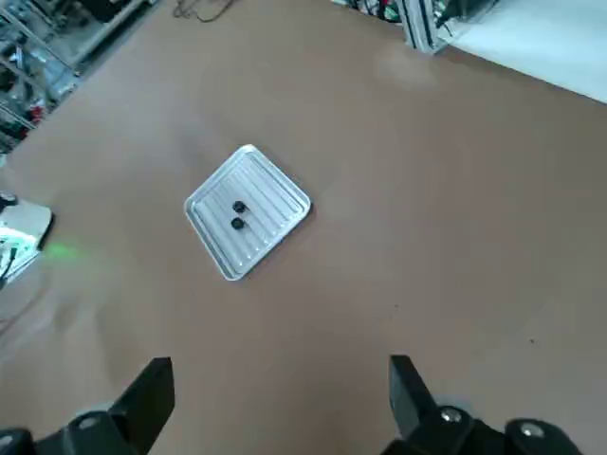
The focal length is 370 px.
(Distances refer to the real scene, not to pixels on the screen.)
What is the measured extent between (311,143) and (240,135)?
0.198 meters

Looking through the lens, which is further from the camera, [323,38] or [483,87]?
[323,38]

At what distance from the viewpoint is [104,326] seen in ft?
2.399

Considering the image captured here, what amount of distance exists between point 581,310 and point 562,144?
0.739 feet

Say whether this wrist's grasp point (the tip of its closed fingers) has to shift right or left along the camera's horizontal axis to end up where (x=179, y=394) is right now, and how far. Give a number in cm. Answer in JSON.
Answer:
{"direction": "left", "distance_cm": 19.0}

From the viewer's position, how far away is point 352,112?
2.266ft

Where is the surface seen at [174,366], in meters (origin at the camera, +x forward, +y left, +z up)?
(0.610, 0.218, -0.229)

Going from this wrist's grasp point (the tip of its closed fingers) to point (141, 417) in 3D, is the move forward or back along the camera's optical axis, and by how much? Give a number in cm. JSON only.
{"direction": "back", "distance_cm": 4.2}

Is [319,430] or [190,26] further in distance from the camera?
[190,26]

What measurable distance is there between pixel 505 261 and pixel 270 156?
463 mm

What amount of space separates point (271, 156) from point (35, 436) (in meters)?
0.685

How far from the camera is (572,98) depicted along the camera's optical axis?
509 millimetres

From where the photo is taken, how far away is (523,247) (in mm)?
451

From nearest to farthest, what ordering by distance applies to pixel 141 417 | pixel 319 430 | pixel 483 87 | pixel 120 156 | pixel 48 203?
1. pixel 141 417
2. pixel 319 430
3. pixel 483 87
4. pixel 120 156
5. pixel 48 203

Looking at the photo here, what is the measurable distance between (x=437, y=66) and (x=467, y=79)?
0.065 m

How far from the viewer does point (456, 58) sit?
63.7cm

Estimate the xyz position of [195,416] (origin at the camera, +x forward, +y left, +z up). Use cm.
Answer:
(55.0, 16.4, -28.3)

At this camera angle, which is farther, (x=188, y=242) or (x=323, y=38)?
(x=323, y=38)

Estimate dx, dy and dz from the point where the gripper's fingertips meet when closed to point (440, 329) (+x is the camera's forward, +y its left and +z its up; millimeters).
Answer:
(297, -176, -69)

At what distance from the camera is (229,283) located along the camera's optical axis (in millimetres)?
638

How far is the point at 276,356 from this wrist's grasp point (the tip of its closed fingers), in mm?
403

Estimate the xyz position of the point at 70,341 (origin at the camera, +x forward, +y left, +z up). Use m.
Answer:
(0.758, 0.487, -0.234)

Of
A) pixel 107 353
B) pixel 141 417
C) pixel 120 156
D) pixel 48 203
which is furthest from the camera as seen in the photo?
pixel 48 203

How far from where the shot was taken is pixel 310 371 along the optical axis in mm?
503

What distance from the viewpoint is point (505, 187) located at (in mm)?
496

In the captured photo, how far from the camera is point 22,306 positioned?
0.899 meters

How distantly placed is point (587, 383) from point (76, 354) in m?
0.834
